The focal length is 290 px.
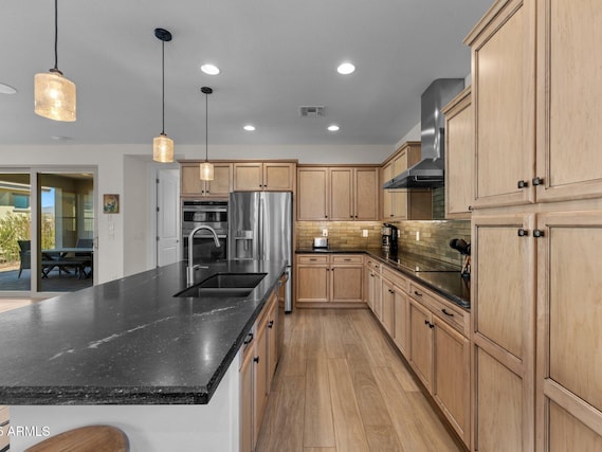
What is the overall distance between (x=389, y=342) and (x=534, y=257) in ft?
8.21

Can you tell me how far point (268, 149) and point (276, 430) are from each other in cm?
428

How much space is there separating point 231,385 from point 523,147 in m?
1.45

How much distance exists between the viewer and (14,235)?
5.45m

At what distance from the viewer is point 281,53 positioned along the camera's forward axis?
2.36 m

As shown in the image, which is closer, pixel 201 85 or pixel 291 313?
pixel 201 85

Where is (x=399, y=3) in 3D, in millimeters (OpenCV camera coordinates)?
(622, -1396, 1800)

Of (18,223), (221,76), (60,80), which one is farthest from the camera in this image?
(18,223)

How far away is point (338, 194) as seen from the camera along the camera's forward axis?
4846 mm

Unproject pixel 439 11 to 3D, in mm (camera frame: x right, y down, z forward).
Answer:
(904, -1396, 1852)

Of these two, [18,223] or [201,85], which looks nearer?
[201,85]

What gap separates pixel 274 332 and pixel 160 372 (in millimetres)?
1635

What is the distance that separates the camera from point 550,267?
99cm

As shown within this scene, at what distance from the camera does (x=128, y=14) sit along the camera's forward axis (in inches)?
76.9

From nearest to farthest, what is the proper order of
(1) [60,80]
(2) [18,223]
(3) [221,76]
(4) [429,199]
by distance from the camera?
(1) [60,80] < (3) [221,76] < (4) [429,199] < (2) [18,223]

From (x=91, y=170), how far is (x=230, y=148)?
257 centimetres

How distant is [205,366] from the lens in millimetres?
825

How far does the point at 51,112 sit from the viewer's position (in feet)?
4.78

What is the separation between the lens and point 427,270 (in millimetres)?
2606

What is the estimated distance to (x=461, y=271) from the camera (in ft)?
8.14

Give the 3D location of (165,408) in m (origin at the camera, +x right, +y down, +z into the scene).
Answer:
(-0.46, 0.62, 1.00)

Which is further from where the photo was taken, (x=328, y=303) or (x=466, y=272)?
(x=328, y=303)

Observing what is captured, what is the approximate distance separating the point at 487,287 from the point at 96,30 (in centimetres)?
300
